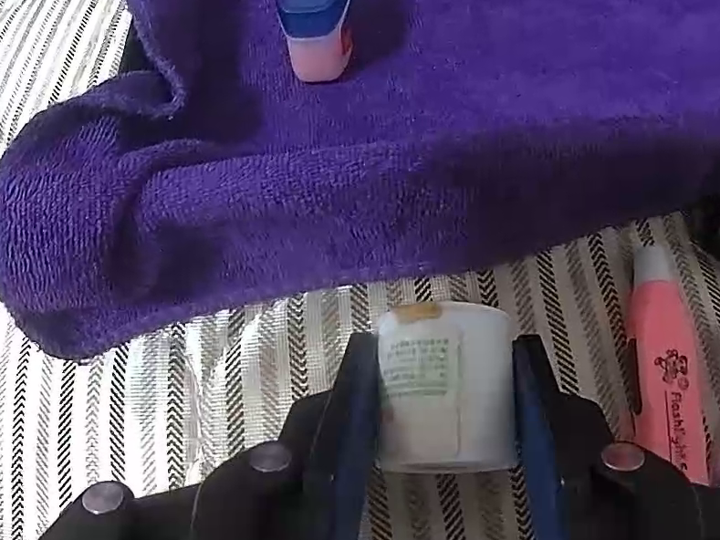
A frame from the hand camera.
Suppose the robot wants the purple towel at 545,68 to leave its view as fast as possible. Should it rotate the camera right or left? left
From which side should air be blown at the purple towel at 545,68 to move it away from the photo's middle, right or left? left
